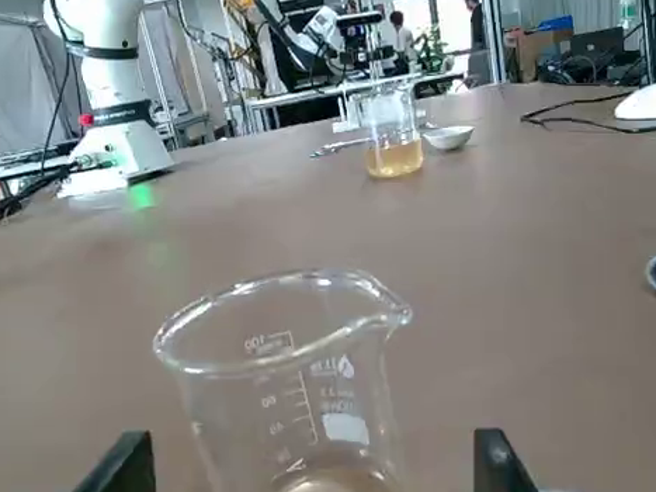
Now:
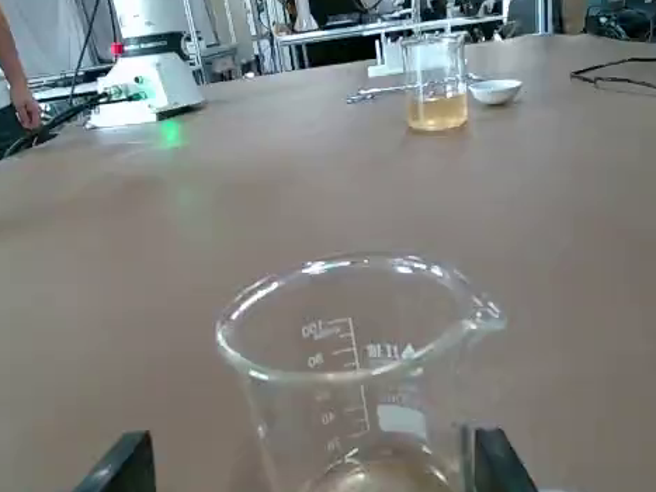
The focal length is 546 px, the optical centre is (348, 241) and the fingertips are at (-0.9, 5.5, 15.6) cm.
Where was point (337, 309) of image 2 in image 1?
[275, 325]
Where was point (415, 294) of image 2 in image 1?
[338, 304]
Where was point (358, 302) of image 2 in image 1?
[293, 317]
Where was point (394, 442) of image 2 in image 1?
[340, 449]
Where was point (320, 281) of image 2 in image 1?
[253, 301]
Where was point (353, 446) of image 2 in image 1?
[301, 455]
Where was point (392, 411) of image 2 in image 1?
[337, 419]
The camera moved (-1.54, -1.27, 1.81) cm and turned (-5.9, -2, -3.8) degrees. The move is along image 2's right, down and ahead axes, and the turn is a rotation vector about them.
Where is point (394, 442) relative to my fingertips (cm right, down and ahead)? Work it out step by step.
In image 1: (340, 449)
Lens distortion: small
Corrected for the turn = (340, 449) rotated by (5.9, 2, 3.8) degrees = (348, 386)
Disparity in y = 386 − 442 = -56 px
Pixels from centre = 386 − 241 = 145 px
Depth = (focal length × move down − pixels from centre × move ahead) / disparity = (546 × (-1.27) − 145 × 1.81) / (-56) = (-693.42 − 262.45) / (-56) = -955.87 / (-56) = 17.1 cm
Right of the camera = (x − centre x) × depth / focal length = (394 − 348) × 17.1 / 546 = 1.4 cm
Down from the camera = (y − centre y) × depth / focal length = (442 − 241) × 17.1 / 546 = 6.3 cm
From the fingertips = (right, down, depth) − fingertips = (1.4, 6.3, 17.1) − (-0.9, 5.5, 15.6) = (2.3, 0.8, 1.5) cm
Between the fingers? maybe
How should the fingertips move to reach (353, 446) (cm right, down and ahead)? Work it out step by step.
In image 1: (301, 455)
Lens distortion: small
Corrected for the turn = (301, 455) rotated by (5.9, 2, 3.8) degrees = (310, 389)
Disparity in y = 389 − 446 = -57 px
Pixels from centre = 389 − 241 = 148 px
Depth = (focal length × move down − pixels from centre × move ahead) / disparity = (546 × (-1.27) − 148 × 1.81) / (-57) = (-693.42 − 267.88) / (-57) = -961.3 / (-57) = 16.9 cm
Right of the camera = (x − centre x) × depth / focal length = (353 − 348) × 16.9 / 546 = 0.2 cm
Down from the camera = (y − centre y) × depth / focal length = (446 − 241) × 16.9 / 546 = 6.3 cm
From the fingertips = (right, down, depth) − fingertips = (0.2, 6.3, 16.9) − (-0.9, 5.5, 15.6) = (1.1, 0.8, 1.3) cm
Between the fingers? maybe
